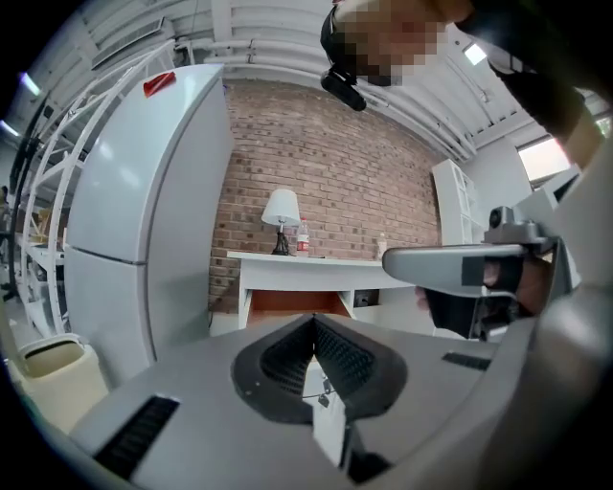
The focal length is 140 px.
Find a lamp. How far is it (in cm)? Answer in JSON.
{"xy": [282, 213], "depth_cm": 68.7}
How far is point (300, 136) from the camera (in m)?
0.995
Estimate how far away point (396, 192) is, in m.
1.183
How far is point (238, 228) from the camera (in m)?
0.849
